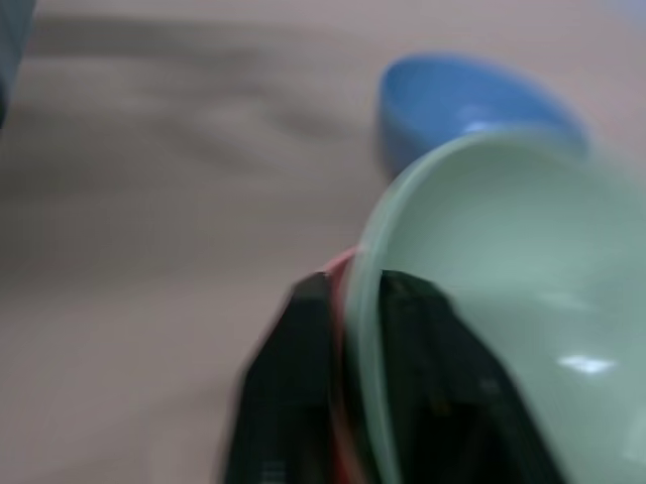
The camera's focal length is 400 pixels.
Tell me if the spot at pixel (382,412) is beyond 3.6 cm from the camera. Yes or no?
yes

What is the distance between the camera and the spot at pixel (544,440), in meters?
0.062 m

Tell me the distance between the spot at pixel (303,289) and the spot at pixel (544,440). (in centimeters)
4.7 cm

